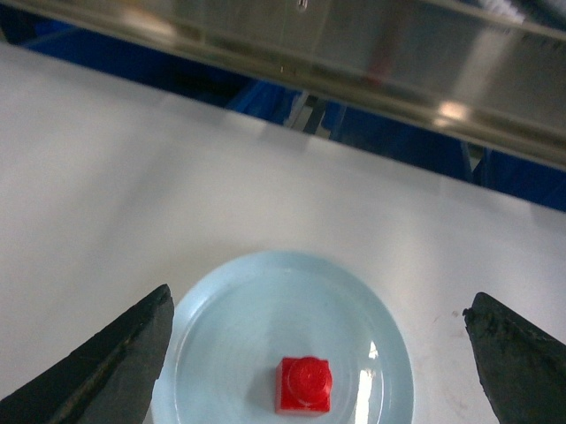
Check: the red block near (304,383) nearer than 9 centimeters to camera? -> No.
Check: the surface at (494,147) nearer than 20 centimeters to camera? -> No.
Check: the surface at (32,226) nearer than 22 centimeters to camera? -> No.
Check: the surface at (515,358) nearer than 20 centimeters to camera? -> Yes.
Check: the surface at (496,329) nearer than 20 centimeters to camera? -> Yes.
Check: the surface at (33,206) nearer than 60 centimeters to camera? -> Yes.
